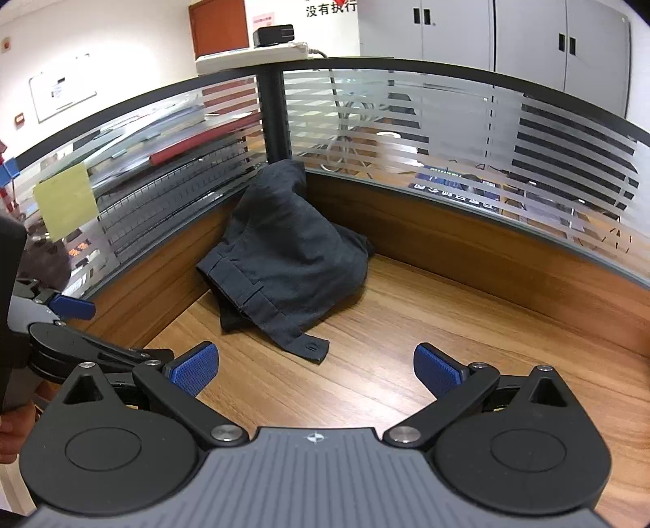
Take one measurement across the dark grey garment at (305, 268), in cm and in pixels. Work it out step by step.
Physical span ≈ 23.8 cm
Edges: (227, 228), (352, 293)
Apparent span = sqrt((352 - 227)^2 + (293 - 228)^2) = 141 px
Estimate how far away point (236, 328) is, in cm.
46.9
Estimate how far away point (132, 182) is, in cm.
35.6
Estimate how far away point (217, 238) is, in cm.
52.1
